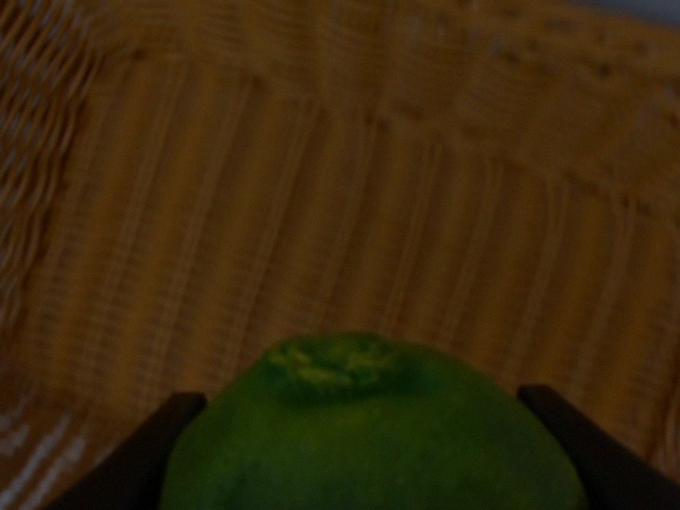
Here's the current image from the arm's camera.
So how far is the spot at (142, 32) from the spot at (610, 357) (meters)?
0.203
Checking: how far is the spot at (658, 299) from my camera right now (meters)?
0.235
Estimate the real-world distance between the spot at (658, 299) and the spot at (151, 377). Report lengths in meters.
0.186
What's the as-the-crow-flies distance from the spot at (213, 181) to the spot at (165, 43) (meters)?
0.051
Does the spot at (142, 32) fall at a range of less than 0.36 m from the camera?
Yes
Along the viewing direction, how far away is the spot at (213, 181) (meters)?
0.238
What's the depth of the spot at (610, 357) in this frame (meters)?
0.234
